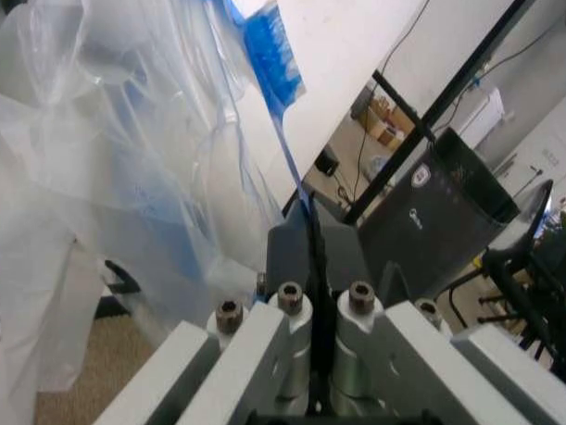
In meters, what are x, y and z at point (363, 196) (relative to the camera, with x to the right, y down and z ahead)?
(0.398, -0.057, 1.473)

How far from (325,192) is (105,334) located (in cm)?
136.6

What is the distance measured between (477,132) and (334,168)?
129.5 centimetres

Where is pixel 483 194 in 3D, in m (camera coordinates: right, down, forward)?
(0.412, -0.027, 0.616)

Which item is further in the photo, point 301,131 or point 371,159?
point 371,159

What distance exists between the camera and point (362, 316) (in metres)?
0.082

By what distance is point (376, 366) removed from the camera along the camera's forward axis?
0.255 ft

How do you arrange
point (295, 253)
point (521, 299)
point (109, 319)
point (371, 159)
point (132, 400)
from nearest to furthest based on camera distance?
point (132, 400)
point (295, 253)
point (109, 319)
point (521, 299)
point (371, 159)

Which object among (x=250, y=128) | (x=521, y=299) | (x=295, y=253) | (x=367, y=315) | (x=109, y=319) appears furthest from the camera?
(x=521, y=299)

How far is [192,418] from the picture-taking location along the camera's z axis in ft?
0.180

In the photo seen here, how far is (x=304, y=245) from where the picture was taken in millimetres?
108

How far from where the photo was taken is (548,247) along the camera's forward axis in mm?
2037

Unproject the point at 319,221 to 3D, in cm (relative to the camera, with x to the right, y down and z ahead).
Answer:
(1.4, 0.3, 11.7)

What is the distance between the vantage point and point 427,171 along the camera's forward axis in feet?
2.176

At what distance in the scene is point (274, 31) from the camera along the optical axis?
15.2 centimetres

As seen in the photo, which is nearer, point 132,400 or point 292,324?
point 132,400

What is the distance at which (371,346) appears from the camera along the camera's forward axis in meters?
0.078

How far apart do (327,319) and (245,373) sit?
37 mm

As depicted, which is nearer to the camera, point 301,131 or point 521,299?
point 301,131

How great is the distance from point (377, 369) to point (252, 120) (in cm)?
47.1

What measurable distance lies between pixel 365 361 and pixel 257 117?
0.468 m

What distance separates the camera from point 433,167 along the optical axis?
0.657m

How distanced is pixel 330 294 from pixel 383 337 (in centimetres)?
1.9
